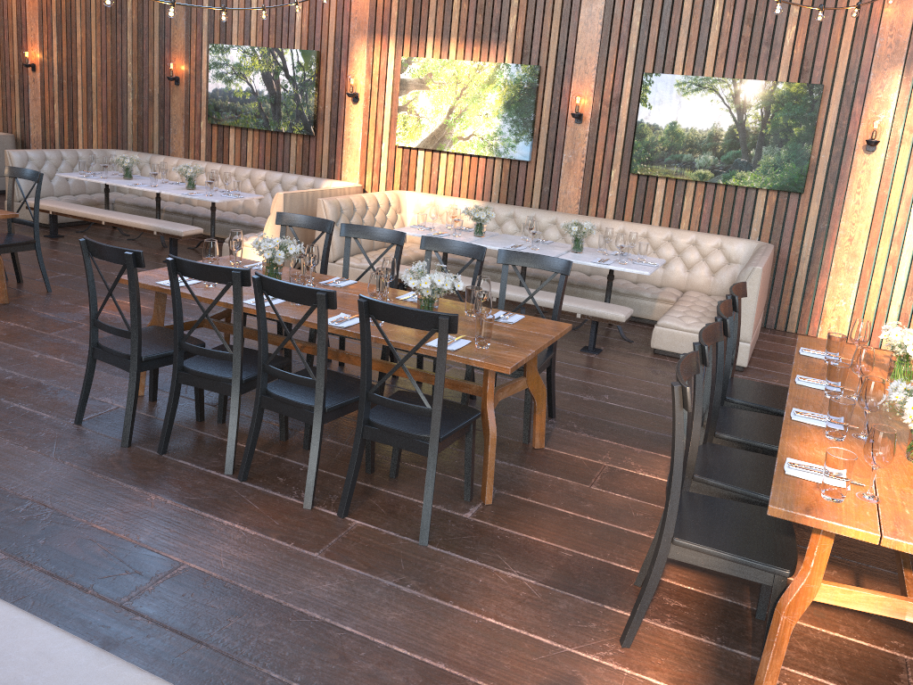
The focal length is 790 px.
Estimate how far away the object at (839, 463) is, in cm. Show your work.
Endpoints: (843, 447), (827, 500)
True span ≈ 17.5 cm
Span in the image = √((843 - 827)² + (500 - 447)²) = 55 px
Depth = focal length × true span / span in the image = 790 × 17.5 / 55 = 251.4 cm
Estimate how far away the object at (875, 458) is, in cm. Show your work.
Endpoints: (885, 425), (867, 500)
True span ≈ 24.8 cm
Span in the image = √((885 - 867)² + (500 - 425)²) = 77 px
Depth = focal length × true span / span in the image = 790 × 24.8 / 77 = 254.4 cm
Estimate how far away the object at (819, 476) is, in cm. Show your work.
Endpoints: (784, 466), (865, 485)
True span ≈ 28.6 cm
Span in the image = √((865 - 784)² + (485 - 466)²) = 83 px
Depth = focal length × true span / span in the image = 790 × 28.6 / 83 = 272.2 cm
